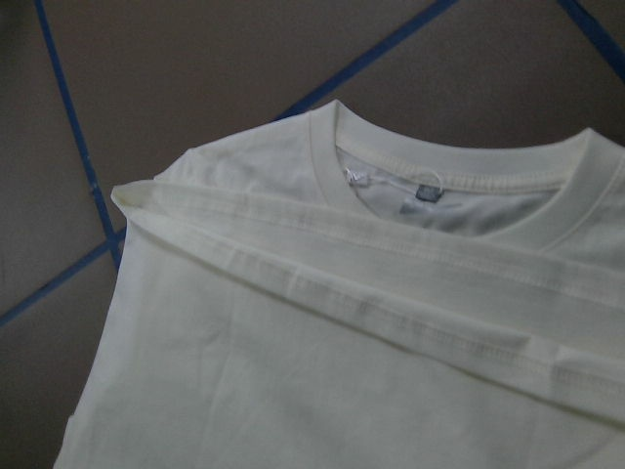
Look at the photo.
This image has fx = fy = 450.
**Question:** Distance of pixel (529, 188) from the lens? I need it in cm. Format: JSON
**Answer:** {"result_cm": 27.5}

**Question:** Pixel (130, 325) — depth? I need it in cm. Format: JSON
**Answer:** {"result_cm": 37.8}

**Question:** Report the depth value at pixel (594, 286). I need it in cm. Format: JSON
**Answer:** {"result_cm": 25.5}

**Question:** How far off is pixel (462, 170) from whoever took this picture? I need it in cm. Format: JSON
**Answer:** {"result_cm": 29.3}

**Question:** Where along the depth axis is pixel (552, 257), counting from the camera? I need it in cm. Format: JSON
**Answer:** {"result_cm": 26.5}

